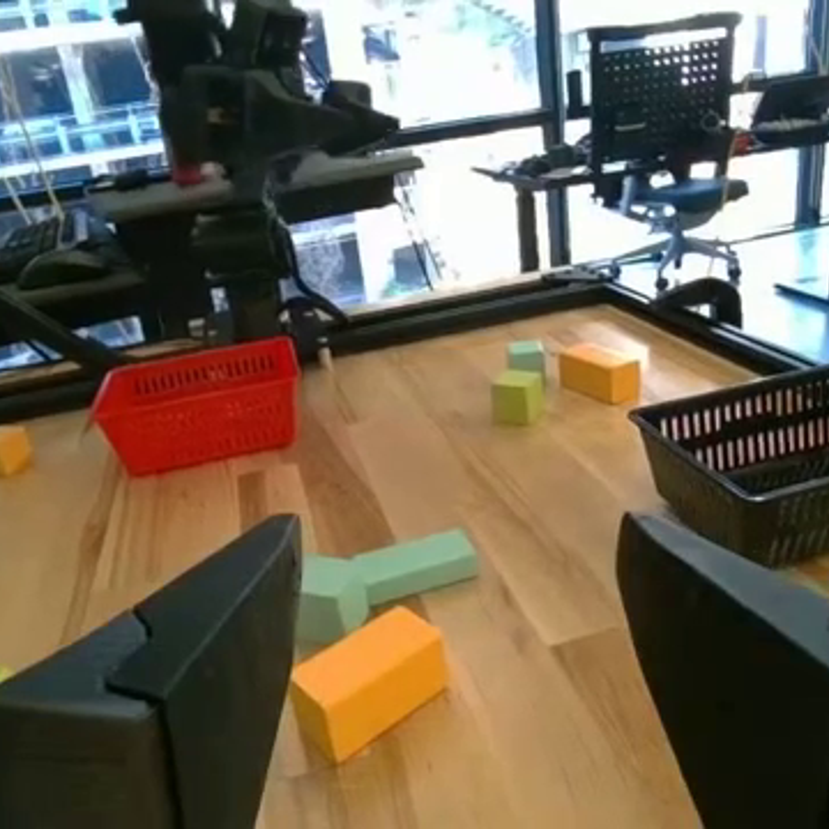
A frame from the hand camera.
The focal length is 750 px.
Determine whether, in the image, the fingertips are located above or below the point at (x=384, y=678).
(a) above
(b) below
a
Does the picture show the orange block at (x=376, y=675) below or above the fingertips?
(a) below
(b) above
a
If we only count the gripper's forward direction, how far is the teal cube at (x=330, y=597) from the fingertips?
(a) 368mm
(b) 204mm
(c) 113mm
b
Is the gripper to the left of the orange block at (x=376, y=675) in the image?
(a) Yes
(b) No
b
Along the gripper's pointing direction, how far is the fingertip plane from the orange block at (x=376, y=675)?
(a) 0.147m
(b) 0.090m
a
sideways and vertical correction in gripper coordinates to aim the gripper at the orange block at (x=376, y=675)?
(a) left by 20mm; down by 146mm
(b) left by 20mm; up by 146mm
a
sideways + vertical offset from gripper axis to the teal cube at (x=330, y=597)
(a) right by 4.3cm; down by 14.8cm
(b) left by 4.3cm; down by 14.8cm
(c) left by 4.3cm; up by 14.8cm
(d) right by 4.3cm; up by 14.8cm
b
